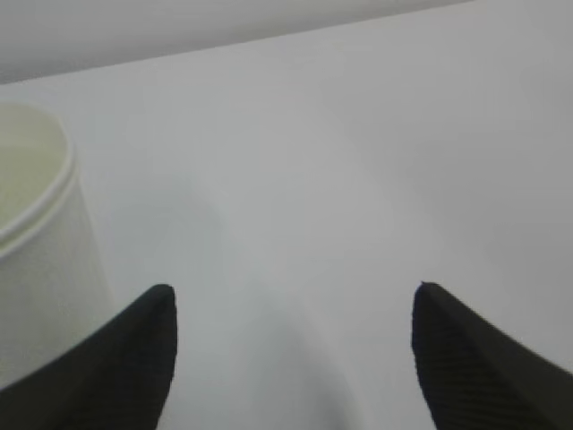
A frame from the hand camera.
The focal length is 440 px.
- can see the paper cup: Yes
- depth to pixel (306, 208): 25.0 cm
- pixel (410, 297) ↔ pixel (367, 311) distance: 2.2 cm
